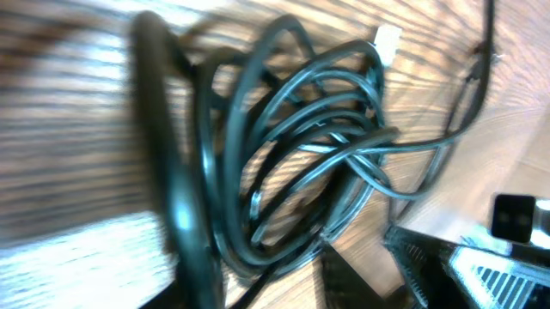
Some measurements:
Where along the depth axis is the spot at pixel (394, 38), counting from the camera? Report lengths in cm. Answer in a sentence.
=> It's 14.1 centimeters away.
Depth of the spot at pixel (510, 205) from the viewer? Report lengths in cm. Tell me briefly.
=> About 24.2 centimeters.
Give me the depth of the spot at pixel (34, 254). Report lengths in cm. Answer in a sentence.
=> That's 7.8 centimeters.
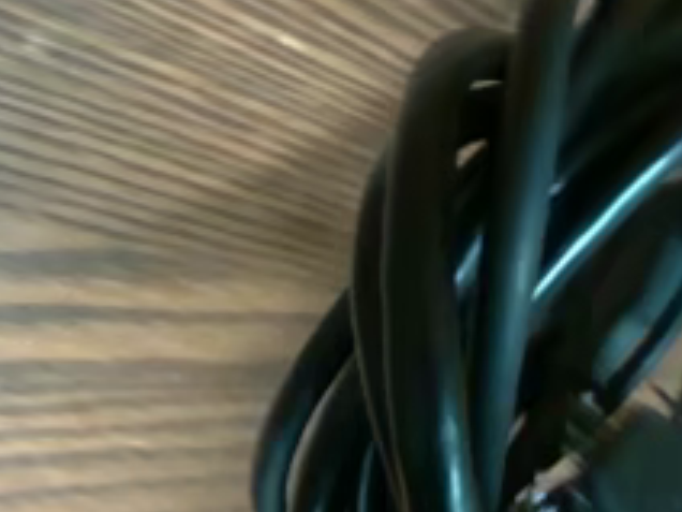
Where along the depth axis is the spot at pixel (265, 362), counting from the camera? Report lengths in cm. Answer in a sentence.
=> It's 22.9 centimeters away.
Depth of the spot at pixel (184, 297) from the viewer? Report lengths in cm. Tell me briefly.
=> About 20.7 centimeters.
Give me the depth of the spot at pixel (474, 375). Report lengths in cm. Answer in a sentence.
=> That's 9.2 centimeters.
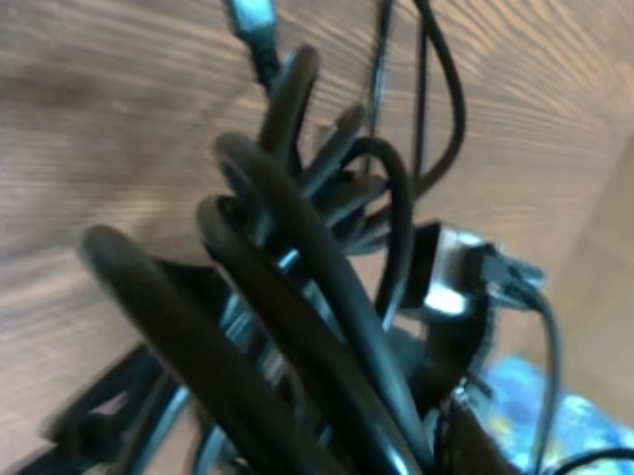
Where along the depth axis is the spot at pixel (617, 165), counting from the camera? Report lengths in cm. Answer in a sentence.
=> It's 81.3 centimeters away.
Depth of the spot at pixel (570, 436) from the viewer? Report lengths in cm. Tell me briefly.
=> About 88.8 centimeters.
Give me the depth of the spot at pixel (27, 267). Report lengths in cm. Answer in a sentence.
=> That's 22.0 centimeters.
